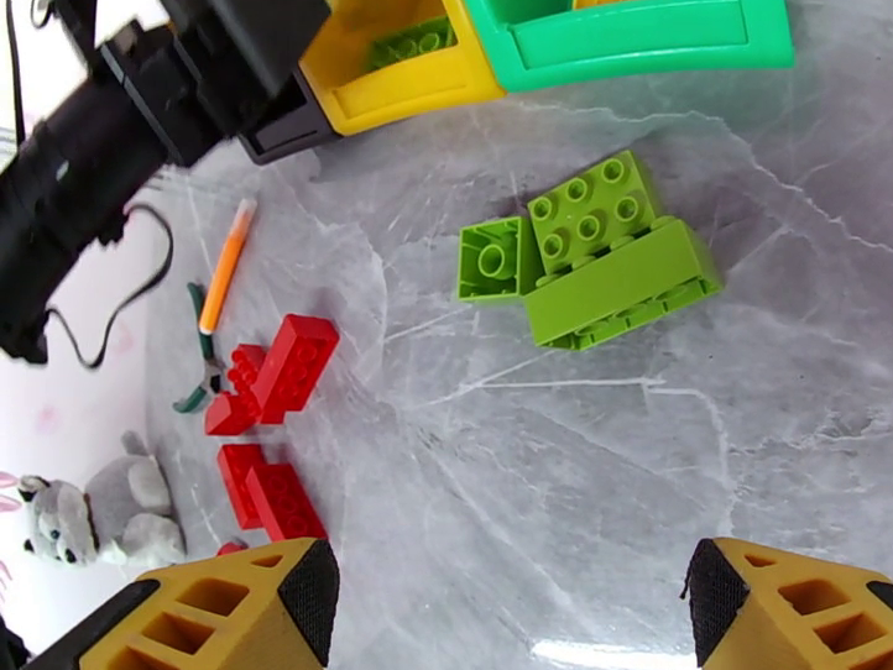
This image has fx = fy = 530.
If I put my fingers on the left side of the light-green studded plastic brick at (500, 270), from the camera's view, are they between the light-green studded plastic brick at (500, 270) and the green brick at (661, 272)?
No.
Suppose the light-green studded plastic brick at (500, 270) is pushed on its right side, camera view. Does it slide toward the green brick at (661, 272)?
No.
